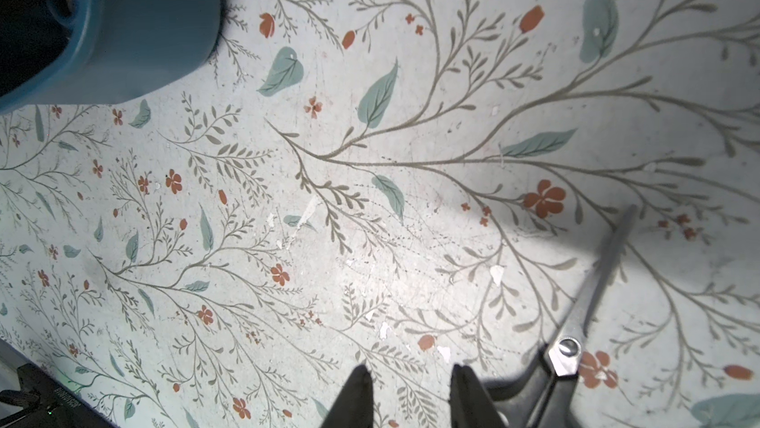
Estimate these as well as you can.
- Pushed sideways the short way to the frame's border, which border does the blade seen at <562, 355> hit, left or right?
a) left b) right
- b
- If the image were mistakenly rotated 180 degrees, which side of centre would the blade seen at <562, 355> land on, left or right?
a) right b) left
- b
